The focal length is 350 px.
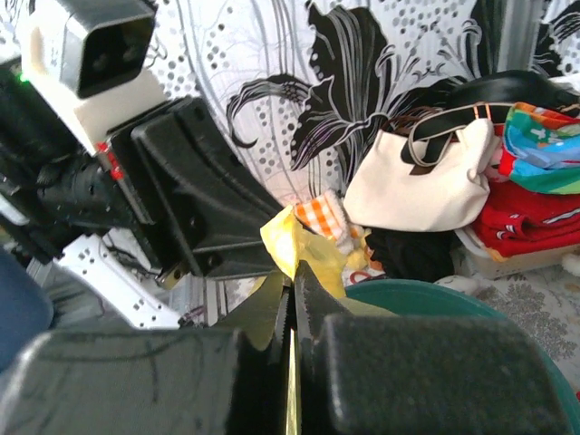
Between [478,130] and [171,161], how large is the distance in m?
0.58

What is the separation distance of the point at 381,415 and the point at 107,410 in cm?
2.2

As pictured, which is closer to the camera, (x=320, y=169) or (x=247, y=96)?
(x=247, y=96)

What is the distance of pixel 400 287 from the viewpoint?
1.130ft

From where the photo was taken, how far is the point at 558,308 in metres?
0.57

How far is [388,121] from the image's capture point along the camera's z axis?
77.5cm

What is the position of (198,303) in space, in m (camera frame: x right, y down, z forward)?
(-0.203, 0.175, 0.766)

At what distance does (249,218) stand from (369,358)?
151mm

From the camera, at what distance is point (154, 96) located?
7.41 inches

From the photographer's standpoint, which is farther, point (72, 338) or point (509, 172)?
point (509, 172)

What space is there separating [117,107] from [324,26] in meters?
0.56

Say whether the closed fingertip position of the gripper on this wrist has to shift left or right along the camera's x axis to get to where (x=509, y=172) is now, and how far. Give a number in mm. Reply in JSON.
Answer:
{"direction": "right", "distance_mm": 362}

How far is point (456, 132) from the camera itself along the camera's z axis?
65.3 cm

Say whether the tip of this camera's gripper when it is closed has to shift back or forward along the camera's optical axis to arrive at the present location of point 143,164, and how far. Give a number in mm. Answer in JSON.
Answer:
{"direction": "forward", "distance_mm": 25}

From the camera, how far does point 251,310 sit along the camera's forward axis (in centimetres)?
8.9

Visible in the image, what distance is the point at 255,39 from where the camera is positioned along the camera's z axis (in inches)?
24.23

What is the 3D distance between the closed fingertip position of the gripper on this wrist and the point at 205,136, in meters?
0.08

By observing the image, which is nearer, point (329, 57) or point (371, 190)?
point (329, 57)

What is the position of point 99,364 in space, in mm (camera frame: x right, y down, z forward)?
(-17, 13, 31)

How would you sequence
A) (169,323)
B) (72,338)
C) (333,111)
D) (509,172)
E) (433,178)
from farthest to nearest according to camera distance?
1. (333,111)
2. (433,178)
3. (509,172)
4. (169,323)
5. (72,338)

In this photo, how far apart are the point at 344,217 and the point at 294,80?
0.970 feet

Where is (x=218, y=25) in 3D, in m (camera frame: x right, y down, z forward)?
(-0.123, -0.332, 0.590)

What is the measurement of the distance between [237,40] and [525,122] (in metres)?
0.51

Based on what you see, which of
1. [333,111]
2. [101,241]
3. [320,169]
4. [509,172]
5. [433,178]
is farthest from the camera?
[320,169]

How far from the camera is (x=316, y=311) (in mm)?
88

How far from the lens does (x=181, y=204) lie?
185 millimetres

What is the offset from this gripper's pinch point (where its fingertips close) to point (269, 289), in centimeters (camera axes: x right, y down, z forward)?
(-0.6, 0.2, -4.4)
